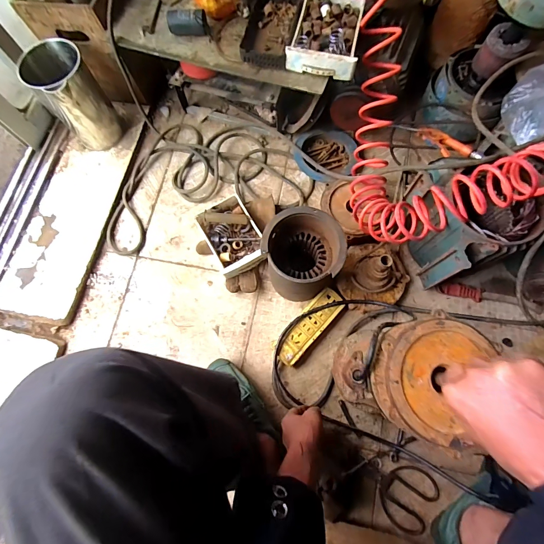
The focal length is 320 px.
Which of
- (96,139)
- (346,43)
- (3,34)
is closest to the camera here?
(346,43)

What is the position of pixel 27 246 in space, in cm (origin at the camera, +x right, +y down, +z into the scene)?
(-60.8, -6.3, 79.7)

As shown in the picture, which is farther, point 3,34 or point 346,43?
point 3,34

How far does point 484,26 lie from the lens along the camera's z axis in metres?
0.775

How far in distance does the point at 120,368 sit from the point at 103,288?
1.957 ft

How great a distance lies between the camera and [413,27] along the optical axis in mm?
736

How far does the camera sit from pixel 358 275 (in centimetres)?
69.7

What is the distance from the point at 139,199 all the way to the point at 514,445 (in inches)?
33.82

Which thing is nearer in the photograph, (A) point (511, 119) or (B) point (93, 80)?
(A) point (511, 119)

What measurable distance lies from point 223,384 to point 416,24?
2.871 ft

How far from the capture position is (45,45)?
70.5 cm

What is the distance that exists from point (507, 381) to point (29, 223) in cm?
100.5

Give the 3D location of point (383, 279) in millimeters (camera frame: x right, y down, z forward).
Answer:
(233, 16, 673)

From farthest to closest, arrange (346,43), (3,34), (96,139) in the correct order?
(96,139) > (3,34) > (346,43)

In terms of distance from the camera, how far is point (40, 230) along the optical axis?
0.817m

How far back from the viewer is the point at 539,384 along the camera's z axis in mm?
264

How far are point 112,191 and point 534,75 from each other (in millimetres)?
988

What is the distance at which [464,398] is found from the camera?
0.293 meters

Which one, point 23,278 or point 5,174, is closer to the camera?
point 23,278

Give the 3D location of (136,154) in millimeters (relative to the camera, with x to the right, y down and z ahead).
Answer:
(-365, -317, 867)

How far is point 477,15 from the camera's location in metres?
0.702

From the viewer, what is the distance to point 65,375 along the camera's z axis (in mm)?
236

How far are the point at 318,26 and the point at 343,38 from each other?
0.058 meters
